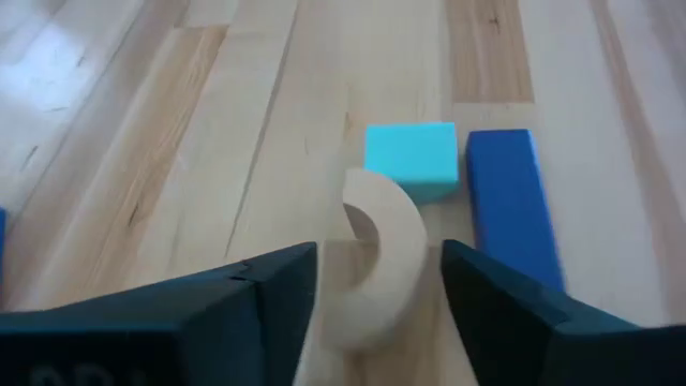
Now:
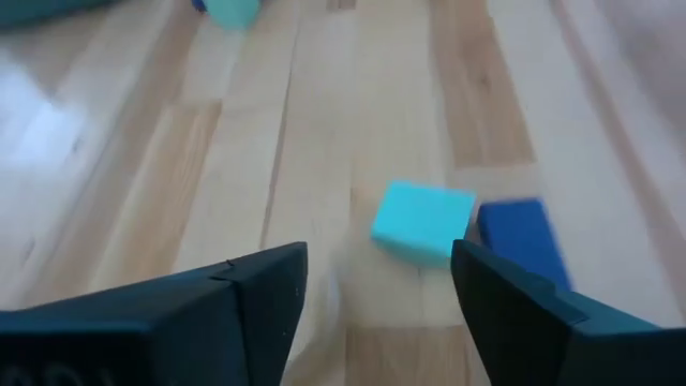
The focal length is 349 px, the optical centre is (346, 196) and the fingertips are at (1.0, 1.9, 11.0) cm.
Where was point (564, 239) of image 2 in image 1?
[549, 176]
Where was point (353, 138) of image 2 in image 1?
[352, 71]
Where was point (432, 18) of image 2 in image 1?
out of view
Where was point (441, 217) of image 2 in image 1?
[429, 152]
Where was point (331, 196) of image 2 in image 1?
[325, 126]
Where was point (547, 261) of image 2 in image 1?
[528, 191]
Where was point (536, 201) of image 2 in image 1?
[525, 131]
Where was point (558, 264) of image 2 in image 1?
[539, 193]
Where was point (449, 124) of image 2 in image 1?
[451, 61]
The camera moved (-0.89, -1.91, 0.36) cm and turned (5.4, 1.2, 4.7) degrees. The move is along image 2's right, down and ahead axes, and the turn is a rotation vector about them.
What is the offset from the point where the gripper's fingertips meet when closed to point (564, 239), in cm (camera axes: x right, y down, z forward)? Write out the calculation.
Match in image 1: (549, 176)
Lens distortion: small
Without the rotation = (549, 176) rotated by (-5.4, -1.2, -4.7) degrees = (538, 193)
Disparity in y = 193 − 239 = -46 px
Pixels from centre = 193 − 196 = -3 px
Depth = (focal length × move down − pixels from centre × move ahead) / disparity = (349 × (-1.91) − (-3) × 0.36) / (-46) = (-666.59 − (-1.08)) / (-46) = -665.51 / (-46) = 14.5 cm
Right of the camera = (x − centre x) × depth / focal length = (564 − 346) × 14.5 / 349 = 9.1 cm
Down from the camera = (y − centre y) × depth / focal length = (239 − 196) × 14.5 / 349 = 1.8 cm
From the fingertips = (right, down, depth) − fingertips = (9.1, 1.8, 14.5) − (1.0, 1.9, 11.0) = (8.1, -0.1, 3.5) cm
If I closed now, would that point be between the fingertips? no
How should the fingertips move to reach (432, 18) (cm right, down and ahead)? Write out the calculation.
Match in image 1: out of view, so can't triangulate
Depth by eye ≈ 23.5 cm
Right of the camera ≈ 5.9 cm
Down from the camera ≈ -12.1 cm
From the fingertips = (right, down, depth) − fingertips = (5.9, -12.1, 23.5) − (1.0, 1.9, 11.0) = (4.9, -14.0, 12.5) cm
If I closed now, would that point be between the fingertips? no
